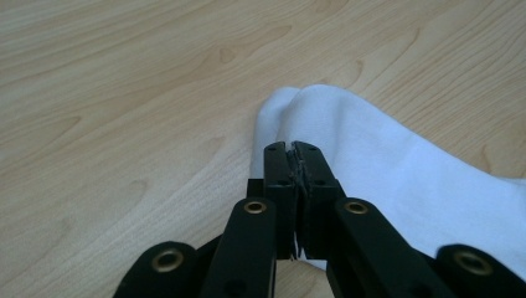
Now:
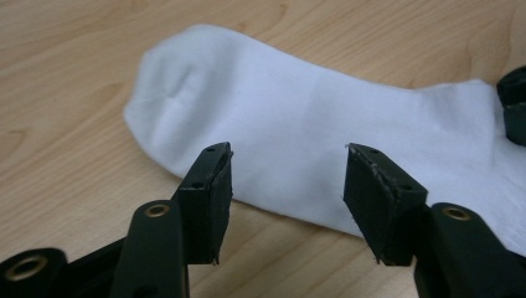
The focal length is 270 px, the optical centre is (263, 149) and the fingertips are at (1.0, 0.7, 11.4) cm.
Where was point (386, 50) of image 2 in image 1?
[457, 114]
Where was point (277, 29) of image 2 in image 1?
[357, 86]
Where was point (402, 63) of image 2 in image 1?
[473, 128]
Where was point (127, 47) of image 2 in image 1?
[222, 100]
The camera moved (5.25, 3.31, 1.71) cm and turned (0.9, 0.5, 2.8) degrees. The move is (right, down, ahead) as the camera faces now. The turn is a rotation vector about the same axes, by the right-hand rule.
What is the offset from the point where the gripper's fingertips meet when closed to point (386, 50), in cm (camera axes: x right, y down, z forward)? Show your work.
Same point in image 1: (457, 114)
Lens distortion: small
Corrected for the turn = (457, 114) rotated by (-0.9, -0.5, -2.8) degrees = (451, 109)
Parallax in x = 451 - 386 = 65 px
Pixels from centre = 451 - 263 = 188 px
Depth = (focal length * move right - pixels from centre * move ahead) / parallax = (270 * 5.25 - 188 * 1.71) / 65 = (1417.5 - 321.48) / 65 = 1096.02 / 65 = 16.9 cm
Right of the camera = (x - centre x) * depth / focal length = (386 - 263) * 16.9 / 270 = 7.7 cm
Down from the camera = (y - centre y) * depth / focal length = (50 - 149) * 16.9 / 270 = -6.2 cm
From the fingertips = (right, down, depth) - fingertips = (7.7, -6.2, 16.9) - (1.0, 0.7, 11.4) = (6.7, -6.9, 5.5) cm
Between the fingers? no
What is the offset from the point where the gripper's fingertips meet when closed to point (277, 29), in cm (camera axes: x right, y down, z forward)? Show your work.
Same point in image 1: (357, 86)
Lens distortion: small
Corrected for the turn = (357, 86) rotated by (-0.9, -0.5, -2.8) degrees = (351, 86)
Parallax in x = 351 - 277 = 74 px
Pixels from centre = 351 - 263 = 88 px
Depth = (focal length * move right - pixels from centre * move ahead) / parallax = (270 * 5.25 - 88 * 1.71) / 74 = (1417.5 - 150.48) / 74 = 1267.02 / 74 = 17.1 cm
Right of the camera = (x - centre x) * depth / focal length = (277 - 263) * 17.1 / 270 = 0.9 cm
Down from the camera = (y - centre y) * depth / focal length = (29 - 149) * 17.1 / 270 = -7.6 cm
From the fingertips = (right, down, depth) - fingertips = (0.9, -7.6, 17.1) - (1.0, 0.7, 11.4) = (-0.1, -8.3, 5.7) cm
Between the fingers? no
